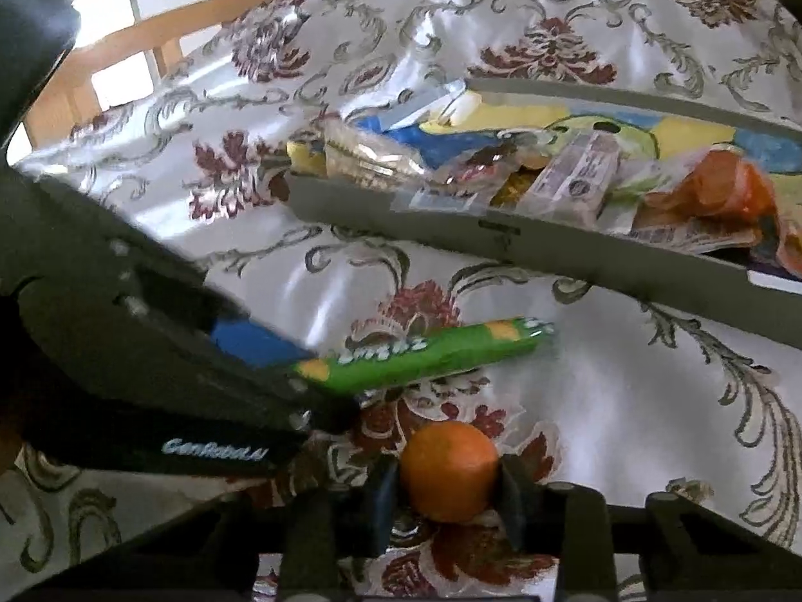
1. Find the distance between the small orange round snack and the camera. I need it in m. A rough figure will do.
0.13
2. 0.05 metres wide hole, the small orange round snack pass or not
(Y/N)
Y.
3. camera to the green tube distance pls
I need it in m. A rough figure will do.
0.20
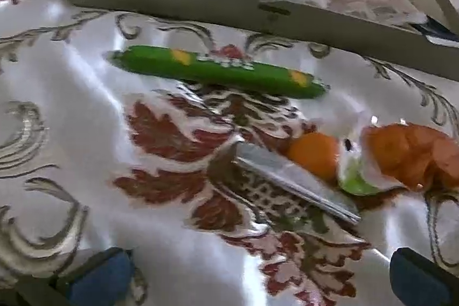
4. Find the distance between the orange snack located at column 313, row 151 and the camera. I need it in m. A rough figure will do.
0.23
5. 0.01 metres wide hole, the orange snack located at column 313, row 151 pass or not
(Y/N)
N.
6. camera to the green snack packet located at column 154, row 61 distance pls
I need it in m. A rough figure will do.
0.24
